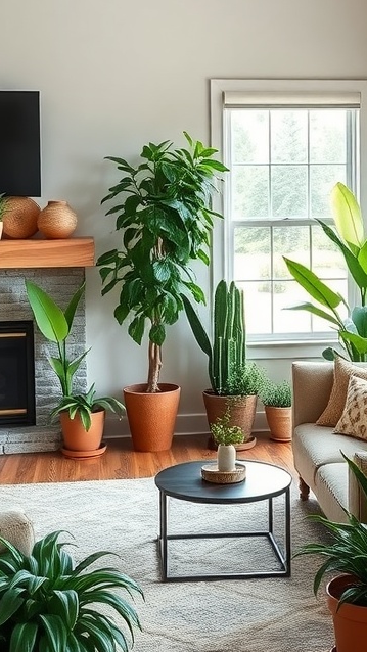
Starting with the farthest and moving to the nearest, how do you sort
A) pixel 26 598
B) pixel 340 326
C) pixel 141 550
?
pixel 340 326
pixel 141 550
pixel 26 598

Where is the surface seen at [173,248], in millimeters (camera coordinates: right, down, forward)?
(-60, -458, 5800)

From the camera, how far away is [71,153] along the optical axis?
613cm

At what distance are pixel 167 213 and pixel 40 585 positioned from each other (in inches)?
127

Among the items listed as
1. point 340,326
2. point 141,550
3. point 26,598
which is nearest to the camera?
point 26,598

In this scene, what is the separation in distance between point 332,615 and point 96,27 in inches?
161

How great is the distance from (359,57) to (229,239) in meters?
1.45

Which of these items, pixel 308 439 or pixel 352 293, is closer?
pixel 308 439

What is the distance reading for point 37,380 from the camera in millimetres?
6143

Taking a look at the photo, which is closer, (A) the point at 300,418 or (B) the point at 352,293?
(A) the point at 300,418

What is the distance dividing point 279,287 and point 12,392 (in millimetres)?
1867

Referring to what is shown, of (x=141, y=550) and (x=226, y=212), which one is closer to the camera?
(x=141, y=550)

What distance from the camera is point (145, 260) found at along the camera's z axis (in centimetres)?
571

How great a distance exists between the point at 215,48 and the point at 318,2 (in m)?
0.74

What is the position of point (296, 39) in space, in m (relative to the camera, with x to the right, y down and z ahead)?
(0.73, -1.84, 6.20)

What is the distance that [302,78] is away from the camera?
6237mm

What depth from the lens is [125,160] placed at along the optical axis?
6.10 meters

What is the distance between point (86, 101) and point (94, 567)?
122 inches

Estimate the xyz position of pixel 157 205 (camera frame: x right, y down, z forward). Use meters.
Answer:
(-0.15, -0.70, 5.70)

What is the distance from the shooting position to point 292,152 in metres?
6.37

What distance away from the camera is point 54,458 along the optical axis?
5.98 m

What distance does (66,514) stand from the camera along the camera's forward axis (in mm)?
4883

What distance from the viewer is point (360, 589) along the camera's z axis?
10.4ft
